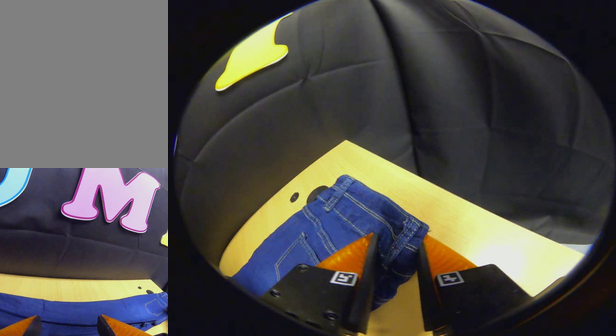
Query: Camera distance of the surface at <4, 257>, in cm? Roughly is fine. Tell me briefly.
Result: About 39 centimetres.
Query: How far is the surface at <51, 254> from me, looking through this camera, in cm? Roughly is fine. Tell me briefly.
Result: Roughly 44 centimetres from the viewpoint.
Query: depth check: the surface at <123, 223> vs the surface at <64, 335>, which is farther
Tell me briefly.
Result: the surface at <123, 223>
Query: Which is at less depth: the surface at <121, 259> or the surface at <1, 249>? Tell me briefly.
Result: The surface at <1, 249>, by the look of it.
